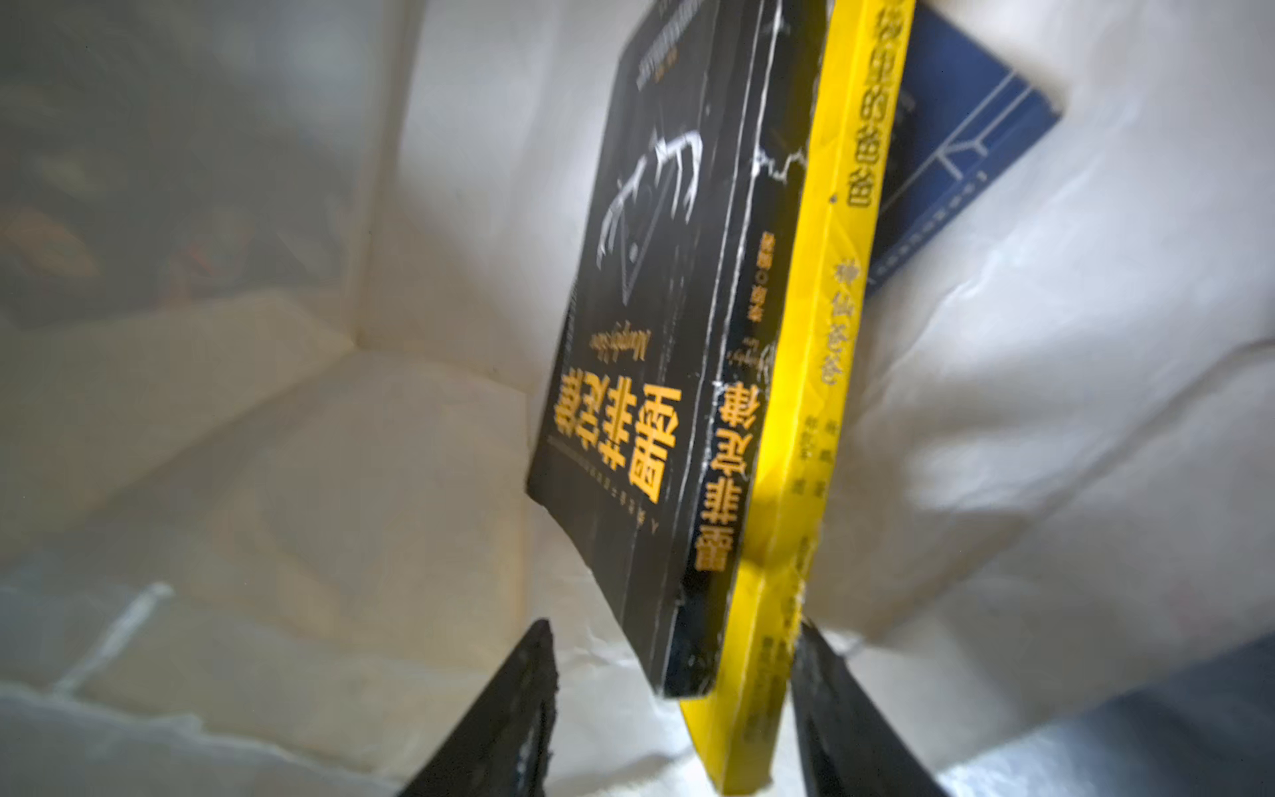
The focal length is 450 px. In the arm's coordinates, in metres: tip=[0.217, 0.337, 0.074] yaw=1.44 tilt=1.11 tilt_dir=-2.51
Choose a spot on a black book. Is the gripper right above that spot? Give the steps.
Black book: pixel (641, 331)
Going straight down, the gripper lands at: (660, 643)
Gap right in the image ≈ -0.016 m
Gap up in the image ≈ 0.071 m
Image right, in the arm's axes = (cos(yaw), sin(yaw)) = (cos(1.44), sin(1.44)) = (0.130, 0.991)
Image up, in the arm's axes = (-sin(yaw), cos(yaw)) = (-0.991, 0.130)
Move = gap right × image right + gap up × image up = -0.016 × (0.130, 0.991) + 0.071 × (-0.991, 0.130) = (-0.072, -0.007) m
Goal = tip + move = (0.217, 0.337) + (-0.072, -0.007) = (0.145, 0.330) m
Distance to move = √((-0.072)² + (-0.007)²) = 0.072 m
Lined up (within 0.02 m)? 0.072 ≥ 0.02, so no
